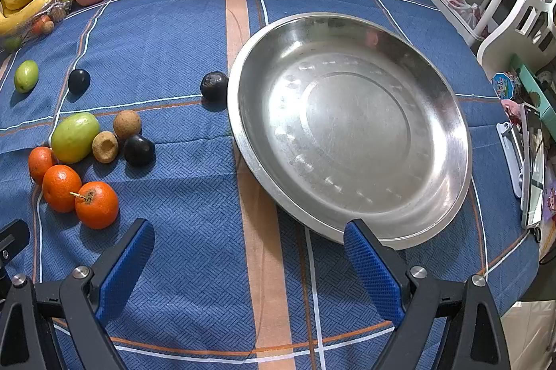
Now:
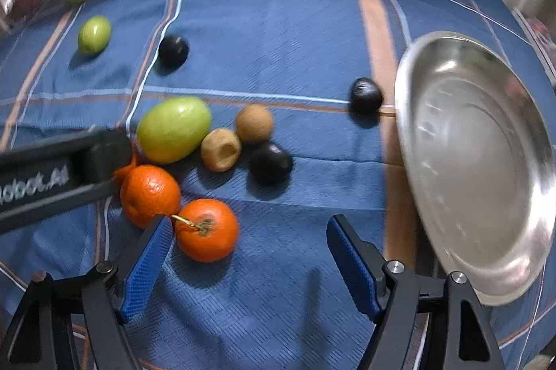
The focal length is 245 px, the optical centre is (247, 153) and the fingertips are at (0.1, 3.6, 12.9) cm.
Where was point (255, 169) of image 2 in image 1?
[127, 156]
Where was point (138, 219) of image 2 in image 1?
[53, 203]
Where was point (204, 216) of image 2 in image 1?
[89, 190]
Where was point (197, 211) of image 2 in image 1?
[86, 188]
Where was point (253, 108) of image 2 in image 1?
[123, 112]
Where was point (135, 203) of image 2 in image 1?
[49, 190]
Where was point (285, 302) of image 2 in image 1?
[161, 259]
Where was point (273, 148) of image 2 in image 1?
[136, 138]
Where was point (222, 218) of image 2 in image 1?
[102, 191]
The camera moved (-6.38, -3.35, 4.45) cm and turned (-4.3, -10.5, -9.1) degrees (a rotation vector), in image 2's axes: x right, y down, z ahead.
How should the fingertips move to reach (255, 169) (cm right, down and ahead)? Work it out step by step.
Same point in image 1: (127, 156)
Lens distortion: too large to triangulate
Depth by eye ≈ 14.6 cm
Right of the camera = (x − centre x) × depth ÷ focal length = (255 − 247) × 14.6 ÷ 245 = 0.5 cm
Down from the camera = (y − centre y) × depth ÷ focal length = (169 − 153) × 14.6 ÷ 245 = 1.0 cm
Offset = (right, down, depth) − fingertips = (0.5, 1.0, 14.6) − (0.1, 3.6, 12.9) = (0.4, -2.6, 1.7) cm
Between the fingers? no
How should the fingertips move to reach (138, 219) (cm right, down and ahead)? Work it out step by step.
Same point in image 1: (53, 203)
Lens distortion: noticeable, but triangulation still works here
With the camera's turn undone = (53, 203) rotated by (4.3, 10.5, 9.1) degrees = (115, 155)
Parallax in y = 155 − 219 = -64 px
Pixels from centre = 155 − 153 = 2 px
Depth = (focal length × move down − pixels from centre × move ahead) ÷ parallax = (245 × (-3.35) − 2 × 4.45) ÷ (-64) = (-820.75 − 8.9) ÷ (-64) = -829.65 ÷ (-64) = 13.0 cm
Right of the camera ≈ -6.4 cm
Down from the camera ≈ 3.9 cm
Offset = (right, down, depth) − fingertips = (-6.4, 3.9, 13.0) − (0.1, 3.6, 12.9) = (-6.5, 0.3, 0.1) cm
Between the fingers? no
